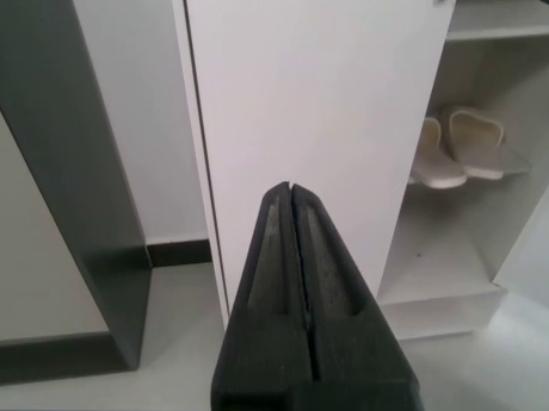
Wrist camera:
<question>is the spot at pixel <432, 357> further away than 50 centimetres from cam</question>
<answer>Yep.</answer>
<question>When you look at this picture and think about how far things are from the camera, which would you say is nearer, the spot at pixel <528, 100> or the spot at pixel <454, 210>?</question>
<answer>The spot at pixel <528, 100>.</answer>
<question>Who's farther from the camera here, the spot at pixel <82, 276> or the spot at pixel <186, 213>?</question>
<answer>The spot at pixel <186, 213>.</answer>
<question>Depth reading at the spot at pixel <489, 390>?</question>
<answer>80 centimetres.</answer>
